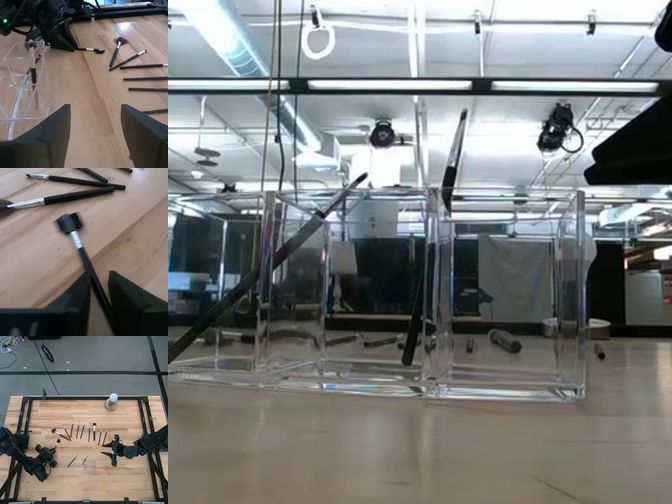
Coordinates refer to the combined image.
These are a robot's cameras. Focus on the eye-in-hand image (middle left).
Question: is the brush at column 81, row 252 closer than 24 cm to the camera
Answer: yep

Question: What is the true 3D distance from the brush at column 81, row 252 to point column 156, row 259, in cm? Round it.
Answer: approximately 6 cm

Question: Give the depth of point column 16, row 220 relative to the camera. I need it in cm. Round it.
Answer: approximately 13 cm

